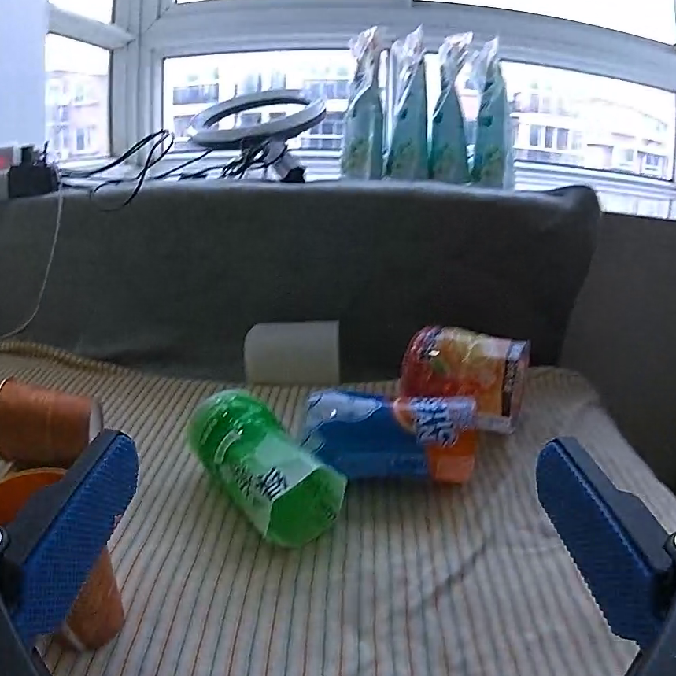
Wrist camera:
Q: how far is it the green bottle near (264, 472) to the orange-label bottle near (464, 370)
[A] 31 cm
[B] 53 cm
[C] 18 cm
[D] 11 cm
A: [C] 18 cm
Q: Please determine how far apart the white cup near (292, 349) and the blue-orange bottle near (389, 445) are.
[A] 9 cm
[B] 20 cm
A: [B] 20 cm
Q: Identify whichever of the green bottle near (264, 472) and the white cup lies farther from the camera.
[A] the green bottle
[B] the white cup
A: [B] the white cup
Q: Do you know how wide the white cup is?
[A] 5 cm
[B] 7 cm
A: [B] 7 cm
